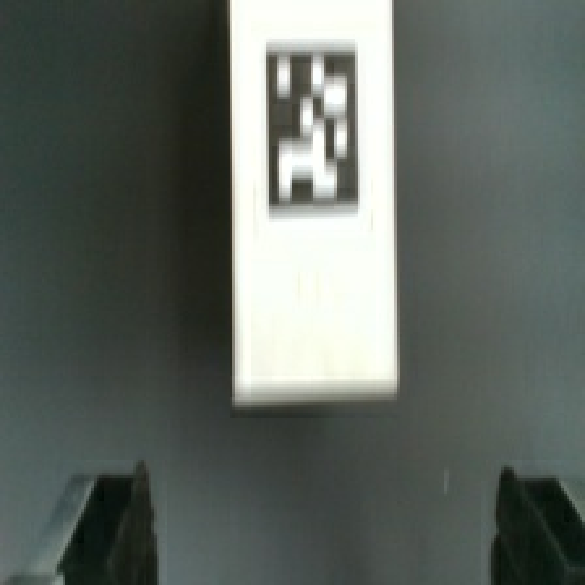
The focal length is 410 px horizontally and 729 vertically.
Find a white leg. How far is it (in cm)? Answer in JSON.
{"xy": [314, 231], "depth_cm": 8.8}
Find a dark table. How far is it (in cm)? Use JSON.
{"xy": [92, 236], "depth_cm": 11.9}
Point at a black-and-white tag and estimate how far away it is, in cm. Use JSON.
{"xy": [314, 126], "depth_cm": 8.9}
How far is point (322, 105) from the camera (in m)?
0.089
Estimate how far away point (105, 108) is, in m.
0.120
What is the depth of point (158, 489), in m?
0.118
